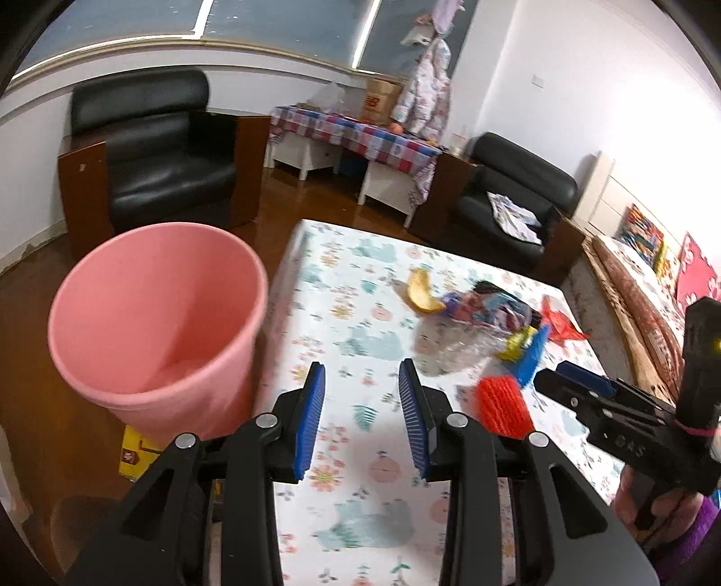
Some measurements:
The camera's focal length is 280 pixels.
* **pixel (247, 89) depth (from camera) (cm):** 135
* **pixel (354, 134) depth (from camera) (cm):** 150
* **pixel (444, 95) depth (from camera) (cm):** 148
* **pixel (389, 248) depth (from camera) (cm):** 40
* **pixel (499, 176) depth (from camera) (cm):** 155
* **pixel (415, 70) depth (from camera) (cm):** 135
